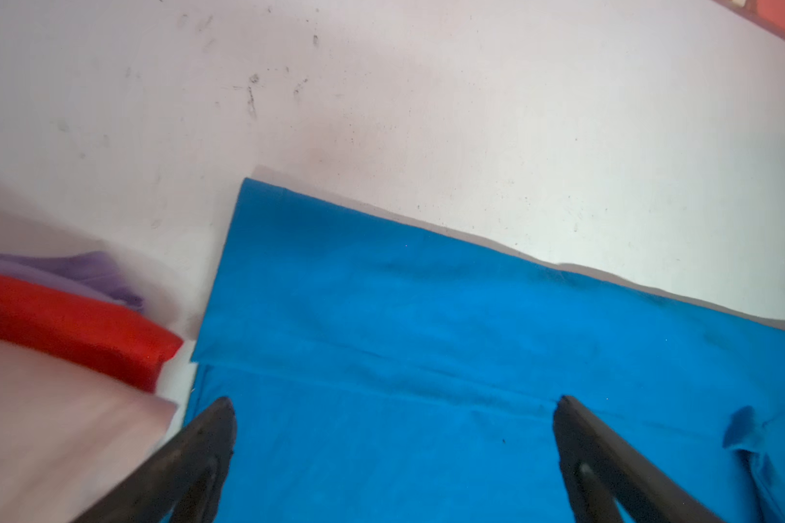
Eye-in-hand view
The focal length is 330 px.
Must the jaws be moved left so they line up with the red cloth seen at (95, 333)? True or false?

True

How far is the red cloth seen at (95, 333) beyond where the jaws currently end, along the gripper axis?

Around 1.6 in

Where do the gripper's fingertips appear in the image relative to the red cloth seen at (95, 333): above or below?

Below

